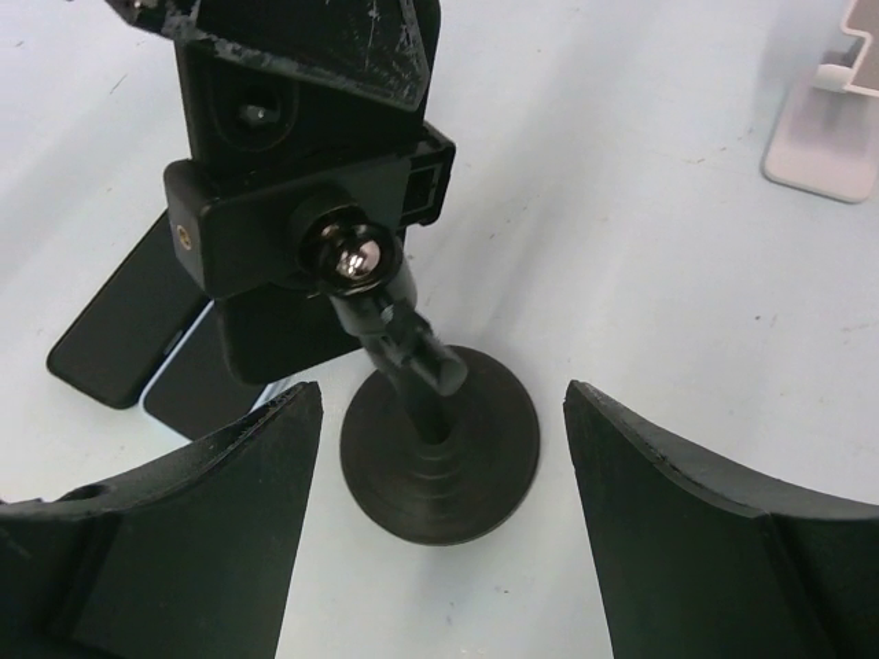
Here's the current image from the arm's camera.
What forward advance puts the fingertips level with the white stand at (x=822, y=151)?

241 millimeters.

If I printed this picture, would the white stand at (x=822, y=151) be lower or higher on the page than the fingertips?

Higher.

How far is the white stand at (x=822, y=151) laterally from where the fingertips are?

Right by 256 millimeters.

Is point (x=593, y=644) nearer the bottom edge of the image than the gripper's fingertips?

Yes.

